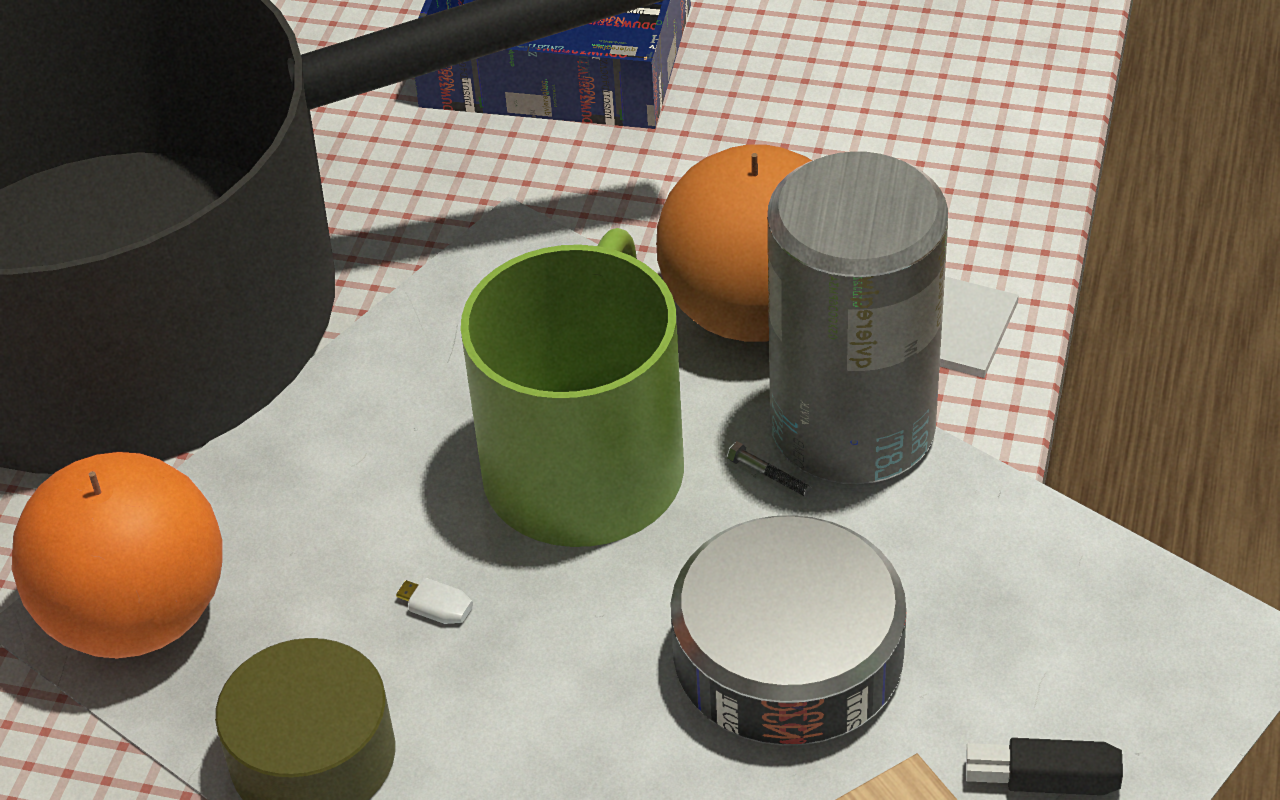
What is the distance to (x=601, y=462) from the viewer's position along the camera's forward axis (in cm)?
91.6

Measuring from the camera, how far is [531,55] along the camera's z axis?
3.607 feet

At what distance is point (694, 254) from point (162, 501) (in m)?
0.23

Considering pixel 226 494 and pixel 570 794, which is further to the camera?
pixel 226 494

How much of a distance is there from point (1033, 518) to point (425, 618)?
0.24m

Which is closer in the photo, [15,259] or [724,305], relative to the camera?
[724,305]

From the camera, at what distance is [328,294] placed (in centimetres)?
103.7

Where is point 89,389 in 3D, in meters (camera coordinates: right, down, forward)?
(-0.213, -0.004, 0.952)

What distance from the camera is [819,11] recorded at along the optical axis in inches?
46.06

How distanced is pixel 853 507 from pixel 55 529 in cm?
30.3

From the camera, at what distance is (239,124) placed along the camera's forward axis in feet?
3.55

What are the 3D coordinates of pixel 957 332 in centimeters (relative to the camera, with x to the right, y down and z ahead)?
(13.1, -2.8, 101.4)

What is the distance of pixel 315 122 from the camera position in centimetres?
113.2

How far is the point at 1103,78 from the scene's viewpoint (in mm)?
1126

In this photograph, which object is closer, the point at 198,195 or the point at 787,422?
the point at 787,422

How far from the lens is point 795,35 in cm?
115.8

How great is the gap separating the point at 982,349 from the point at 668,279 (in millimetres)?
132
